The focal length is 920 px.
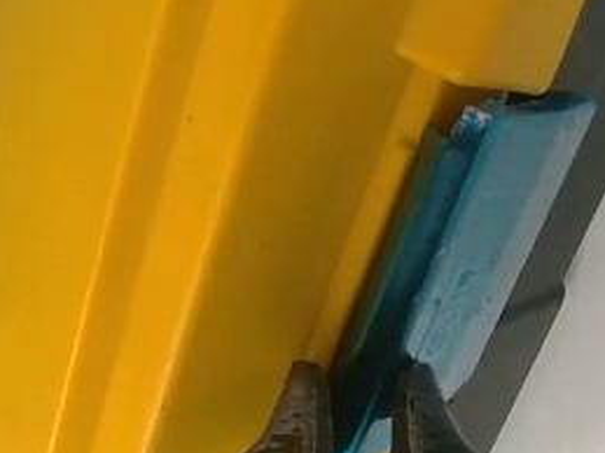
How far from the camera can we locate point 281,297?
0.132 metres

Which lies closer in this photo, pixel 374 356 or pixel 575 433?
pixel 374 356

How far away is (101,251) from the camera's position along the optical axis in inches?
5.08

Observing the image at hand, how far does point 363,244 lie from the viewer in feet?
0.440

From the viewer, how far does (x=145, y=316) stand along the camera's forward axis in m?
0.129

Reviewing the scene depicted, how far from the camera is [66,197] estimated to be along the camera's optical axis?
13.6 cm

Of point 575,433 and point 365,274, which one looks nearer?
point 365,274

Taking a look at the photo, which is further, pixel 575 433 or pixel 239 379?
pixel 575 433

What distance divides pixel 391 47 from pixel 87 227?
0.050m

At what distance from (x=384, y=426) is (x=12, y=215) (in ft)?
0.231

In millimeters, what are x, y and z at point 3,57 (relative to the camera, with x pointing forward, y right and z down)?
(144, -45, -26)

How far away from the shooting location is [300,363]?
13.8 cm

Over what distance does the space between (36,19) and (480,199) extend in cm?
6.9

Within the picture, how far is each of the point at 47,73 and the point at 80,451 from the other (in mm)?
57

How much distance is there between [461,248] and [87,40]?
0.060 meters

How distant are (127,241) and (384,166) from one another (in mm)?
37

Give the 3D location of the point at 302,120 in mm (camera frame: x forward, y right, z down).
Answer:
(118, 0, -14)

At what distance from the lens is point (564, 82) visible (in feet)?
0.459

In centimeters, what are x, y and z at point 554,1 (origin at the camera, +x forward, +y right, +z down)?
(12.2, 3.4, -3.0)

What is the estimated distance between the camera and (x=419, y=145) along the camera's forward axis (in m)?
0.127

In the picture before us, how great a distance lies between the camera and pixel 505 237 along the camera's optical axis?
0.139 meters
